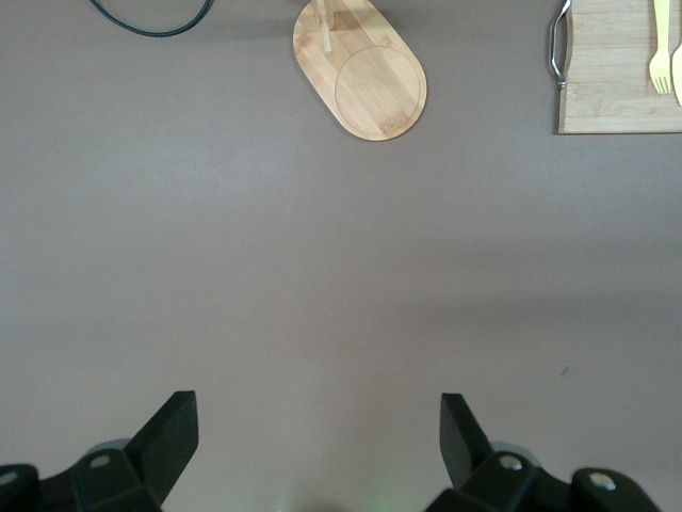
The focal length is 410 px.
Depth reading at pixel (342,185), in centimeters?
=> I'd say 60.7cm.
Which is closer: pixel (476,430), pixel (614,21)?
=> Going with pixel (476,430).
Pixel (418,46) is how far from the camera, in centimeters?
=> Roughly 57.8cm from the viewpoint.
